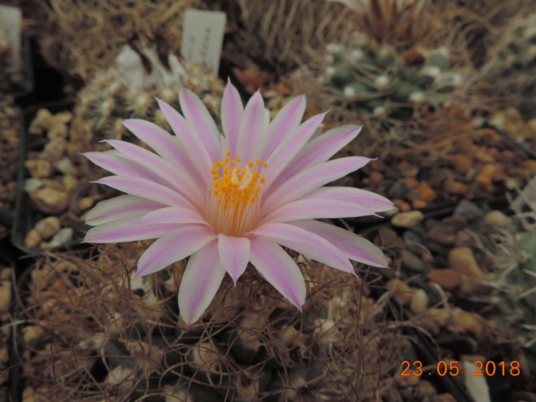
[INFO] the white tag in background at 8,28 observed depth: 18.3 cm.
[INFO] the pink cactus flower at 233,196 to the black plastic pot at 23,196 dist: 6.3 cm.
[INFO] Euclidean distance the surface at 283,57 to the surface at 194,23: 4.0 cm.
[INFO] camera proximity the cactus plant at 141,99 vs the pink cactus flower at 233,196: The pink cactus flower.
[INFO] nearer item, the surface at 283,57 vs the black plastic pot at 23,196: The black plastic pot at 23,196.
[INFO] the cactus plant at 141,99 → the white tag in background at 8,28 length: 6.0 cm.
